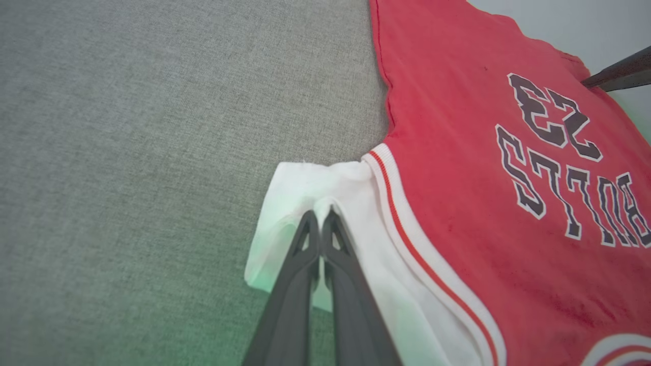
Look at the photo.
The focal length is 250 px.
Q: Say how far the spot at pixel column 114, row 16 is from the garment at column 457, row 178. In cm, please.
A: roughly 23.0 centimeters
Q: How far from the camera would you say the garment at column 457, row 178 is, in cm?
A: roughly 14.2 centimeters
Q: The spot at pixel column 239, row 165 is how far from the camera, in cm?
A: roughly 12.5 centimeters
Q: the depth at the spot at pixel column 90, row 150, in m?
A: roughly 0.110 meters
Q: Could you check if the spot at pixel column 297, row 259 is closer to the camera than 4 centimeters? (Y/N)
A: N
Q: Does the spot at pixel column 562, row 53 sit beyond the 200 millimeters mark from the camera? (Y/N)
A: Y
